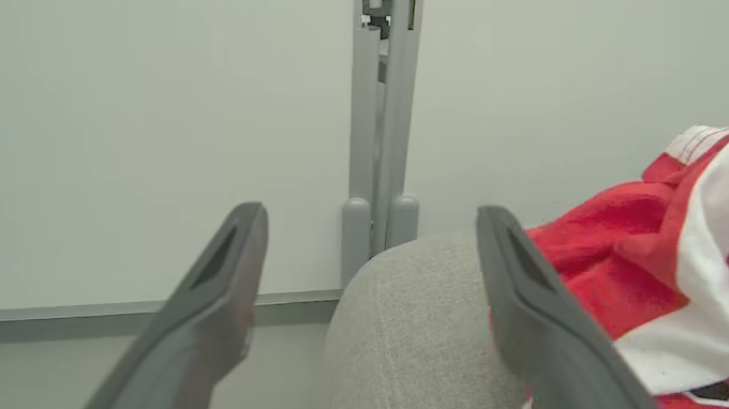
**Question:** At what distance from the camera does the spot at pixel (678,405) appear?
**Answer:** Approximately 0.207 m.

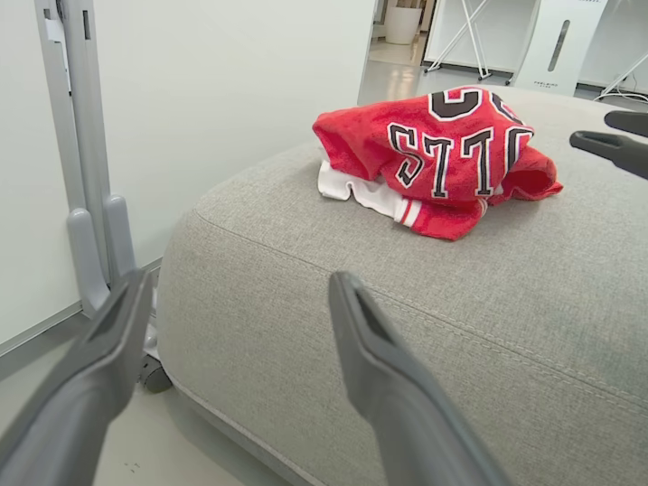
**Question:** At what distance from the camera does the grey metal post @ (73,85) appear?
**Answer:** Approximately 0.528 m.

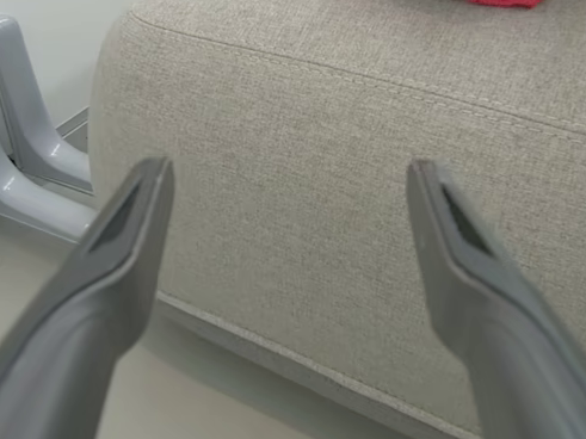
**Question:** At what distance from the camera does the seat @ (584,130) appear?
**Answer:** Approximately 0.273 m.

